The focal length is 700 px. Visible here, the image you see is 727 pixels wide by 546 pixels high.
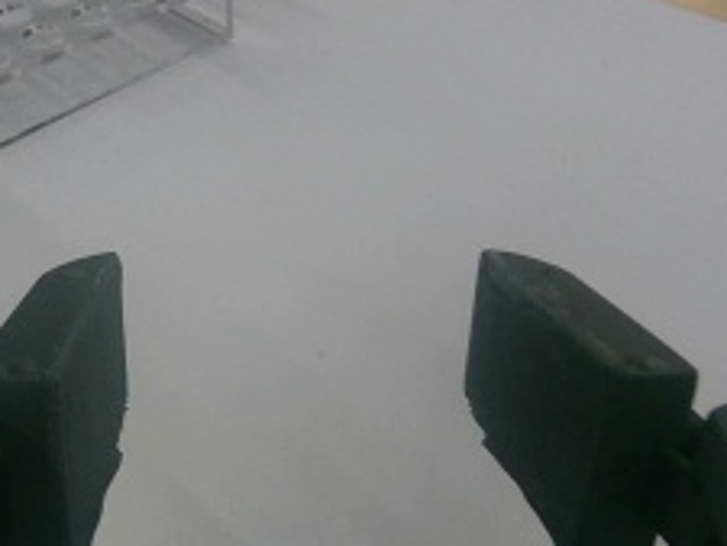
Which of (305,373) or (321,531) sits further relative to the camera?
(305,373)

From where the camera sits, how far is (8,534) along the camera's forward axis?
0.071m

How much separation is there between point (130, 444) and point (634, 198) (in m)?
0.201

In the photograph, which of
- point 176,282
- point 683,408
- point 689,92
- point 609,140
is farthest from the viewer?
point 689,92

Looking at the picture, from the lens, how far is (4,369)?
0.068 metres

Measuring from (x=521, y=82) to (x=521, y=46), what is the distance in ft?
0.098

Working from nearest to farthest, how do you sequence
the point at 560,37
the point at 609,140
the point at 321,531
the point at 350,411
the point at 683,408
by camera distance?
the point at 683,408 < the point at 321,531 < the point at 350,411 < the point at 609,140 < the point at 560,37

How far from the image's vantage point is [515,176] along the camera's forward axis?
0.926 feet

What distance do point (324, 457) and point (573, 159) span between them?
16.5cm

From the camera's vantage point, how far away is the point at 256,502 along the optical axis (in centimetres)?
17.9

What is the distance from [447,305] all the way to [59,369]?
17.4cm

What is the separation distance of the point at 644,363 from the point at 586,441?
0.011m

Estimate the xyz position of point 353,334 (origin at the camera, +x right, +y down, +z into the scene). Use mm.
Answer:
(-4, 19, 222)

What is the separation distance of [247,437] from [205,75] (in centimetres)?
18.6

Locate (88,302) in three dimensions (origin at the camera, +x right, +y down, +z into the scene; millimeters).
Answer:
(-35, 4, 85)

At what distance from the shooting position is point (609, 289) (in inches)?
9.65

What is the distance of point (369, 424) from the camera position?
200 mm

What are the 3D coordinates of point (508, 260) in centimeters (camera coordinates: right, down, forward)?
(2.0, -0.2, 10.2)

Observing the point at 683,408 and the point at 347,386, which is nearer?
the point at 683,408

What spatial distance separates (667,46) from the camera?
35.8cm

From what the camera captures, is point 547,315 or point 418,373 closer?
point 547,315

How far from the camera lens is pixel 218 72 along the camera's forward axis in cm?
31.6

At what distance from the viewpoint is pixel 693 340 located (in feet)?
0.765
